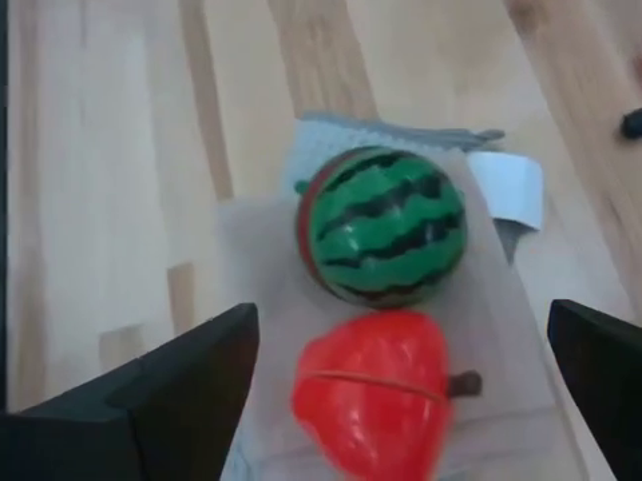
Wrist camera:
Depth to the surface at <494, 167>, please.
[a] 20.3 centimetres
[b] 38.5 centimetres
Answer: [a]
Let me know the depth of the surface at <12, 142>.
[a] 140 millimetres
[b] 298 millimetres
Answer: [b]
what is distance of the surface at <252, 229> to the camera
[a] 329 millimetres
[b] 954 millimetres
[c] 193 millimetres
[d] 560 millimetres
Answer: [c]
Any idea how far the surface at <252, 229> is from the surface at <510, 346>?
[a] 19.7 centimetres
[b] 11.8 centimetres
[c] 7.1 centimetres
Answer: [b]
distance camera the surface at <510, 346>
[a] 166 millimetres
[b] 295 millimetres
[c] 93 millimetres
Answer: [a]
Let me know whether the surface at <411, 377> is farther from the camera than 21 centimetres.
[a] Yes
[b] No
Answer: [b]
